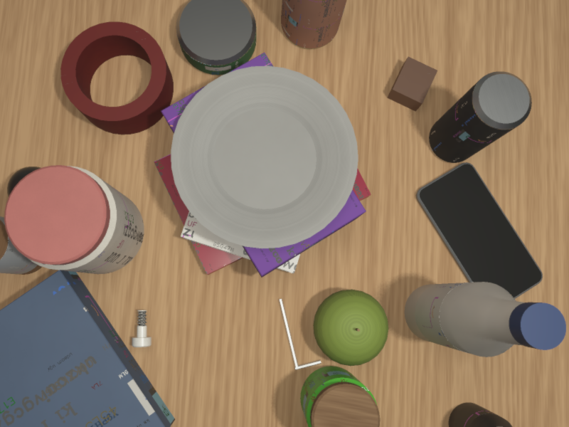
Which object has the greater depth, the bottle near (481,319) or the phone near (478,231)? the phone
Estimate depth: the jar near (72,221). 0.443 meters
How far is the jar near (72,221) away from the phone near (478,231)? 0.406 meters
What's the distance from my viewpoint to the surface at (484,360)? 0.576 meters
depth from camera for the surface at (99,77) 0.602 meters
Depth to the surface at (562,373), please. 0.578 meters
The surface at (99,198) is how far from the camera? 0.446 meters
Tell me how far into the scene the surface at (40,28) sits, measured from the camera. 0.607 meters
